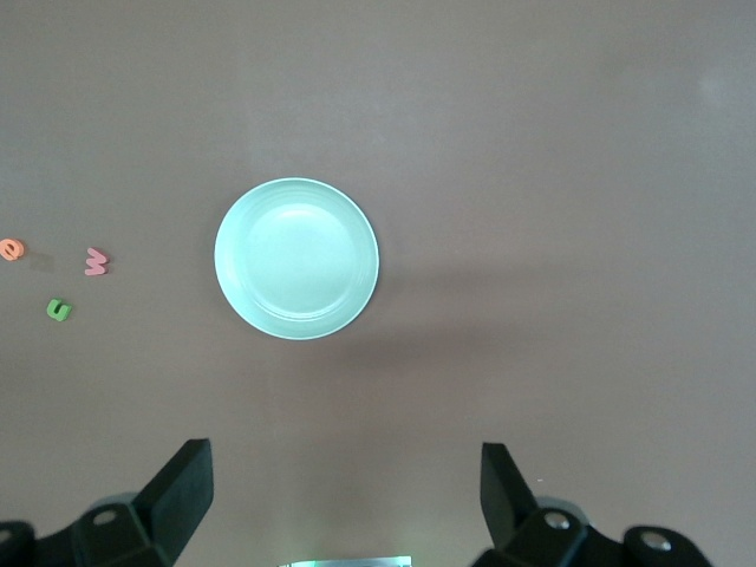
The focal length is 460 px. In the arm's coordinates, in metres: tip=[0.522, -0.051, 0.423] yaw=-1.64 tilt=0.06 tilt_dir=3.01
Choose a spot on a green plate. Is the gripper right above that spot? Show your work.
Green plate: pixel (297, 258)
Where the gripper would land: (370, 275)
Error right in the picture: about -0.091 m
Error up in the picture: about 0.021 m
Picture right, in the arm's axes = (cos(yaw), sin(yaw)) = (cos(-1.64), sin(-1.64)) = (-0.069, -0.998)
Picture up, in the arm's axes = (-sin(yaw), cos(yaw)) = (0.998, -0.069)
Move = error right * picture right + error up * picture up = -0.091 * (-0.069, -0.998) + 0.021 * (0.998, -0.069) = (0.027, 0.089) m
Goal = tip + move = (0.522, -0.051) + (0.027, 0.089) = (0.549, 0.038) m
Length of the move = sqrt(0.027^2 + 0.089^2) = 0.093 m
Lined up (within 0.02 m)? 0.093 >= 0.02, so no
